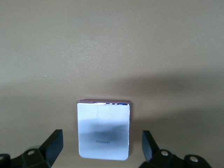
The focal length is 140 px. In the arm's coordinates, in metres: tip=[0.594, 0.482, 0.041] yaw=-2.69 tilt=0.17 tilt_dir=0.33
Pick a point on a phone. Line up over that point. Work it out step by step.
Phone: at (103, 129)
Spot straight below the gripper: (107, 126)
Offset right in the image ≈ -0.006 m
Offset up in the image ≈ -0.006 m
Image right, in the arm's axes = (cos(yaw), sin(yaw)) = (cos(-2.69), sin(-2.69)) = (-0.900, -0.436)
Image up, in the arm's axes = (-sin(yaw), cos(yaw)) = (0.436, -0.900)
Move = offset right * image right + offset up * image up = -0.006 * (-0.900, -0.436) + (-0.006) * (0.436, -0.900) = (0.003, 0.008) m
Goal = tip + move = (0.594, 0.482) + (0.003, 0.008) = (0.597, 0.490) m
Distance to move = sqrt(0.003^2 + 0.008^2) = 0.009 m
Lined up to begin with (within 0.02 m)? 0.009 < 0.02, so yes
